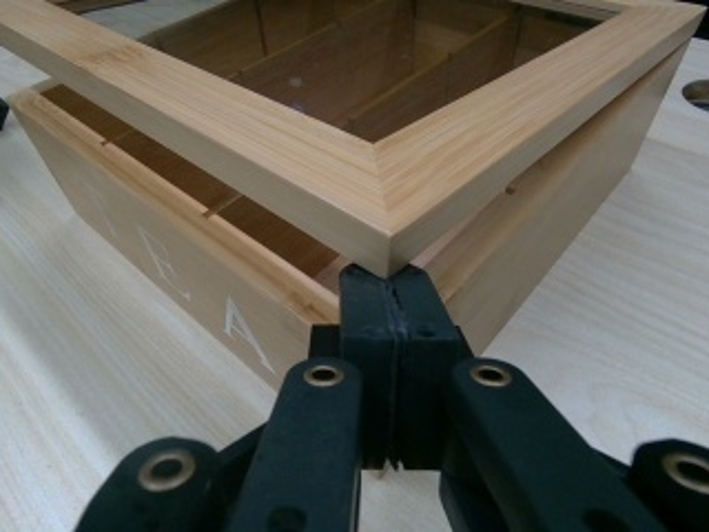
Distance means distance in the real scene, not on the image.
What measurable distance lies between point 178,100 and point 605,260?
203 mm

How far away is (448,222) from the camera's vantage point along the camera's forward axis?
0.098 metres

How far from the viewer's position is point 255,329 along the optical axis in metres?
0.166

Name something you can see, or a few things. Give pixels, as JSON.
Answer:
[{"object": "box wall", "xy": [145, 260]}]

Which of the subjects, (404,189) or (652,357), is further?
(652,357)

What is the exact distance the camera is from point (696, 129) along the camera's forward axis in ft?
0.993

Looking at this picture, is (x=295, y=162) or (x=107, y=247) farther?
(x=107, y=247)

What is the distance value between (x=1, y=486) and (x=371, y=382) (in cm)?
17.8

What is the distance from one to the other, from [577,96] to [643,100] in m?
0.094

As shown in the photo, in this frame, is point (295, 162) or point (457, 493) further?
point (295, 162)

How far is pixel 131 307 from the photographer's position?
0.751ft

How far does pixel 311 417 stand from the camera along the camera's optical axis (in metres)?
0.062

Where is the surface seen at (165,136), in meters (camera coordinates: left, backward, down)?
(0.056, -0.139, -0.038)

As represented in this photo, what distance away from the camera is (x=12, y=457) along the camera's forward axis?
181mm

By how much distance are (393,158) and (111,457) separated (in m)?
0.159

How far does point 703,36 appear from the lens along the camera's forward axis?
1742 mm

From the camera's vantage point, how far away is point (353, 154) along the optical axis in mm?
104

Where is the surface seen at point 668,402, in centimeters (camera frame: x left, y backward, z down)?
(-11.9, -18.6, 5.2)
